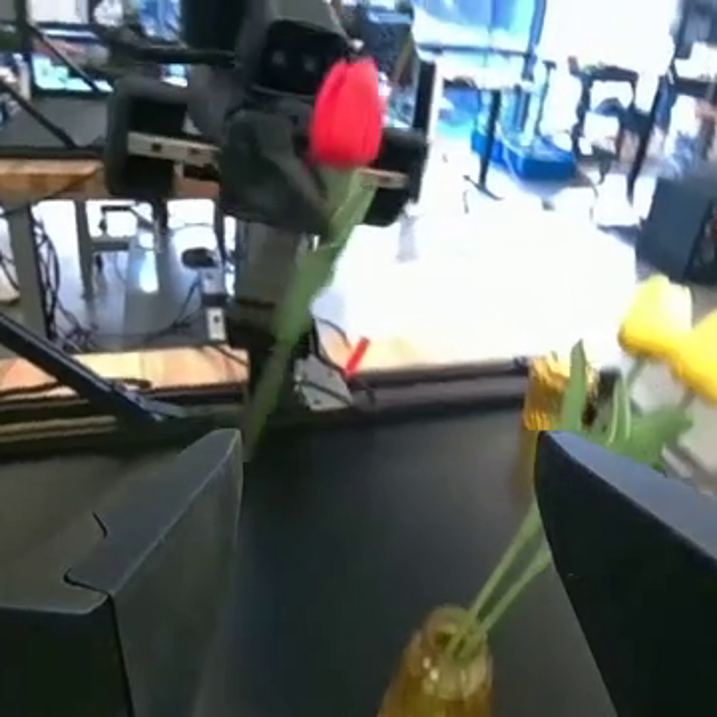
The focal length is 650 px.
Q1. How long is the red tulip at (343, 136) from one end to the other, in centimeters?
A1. 4.4

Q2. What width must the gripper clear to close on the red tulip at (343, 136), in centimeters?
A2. 3.1

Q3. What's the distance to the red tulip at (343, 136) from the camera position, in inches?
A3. 10.9

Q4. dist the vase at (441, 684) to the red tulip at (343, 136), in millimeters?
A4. 288

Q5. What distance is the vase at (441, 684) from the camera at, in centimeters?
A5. 35.1

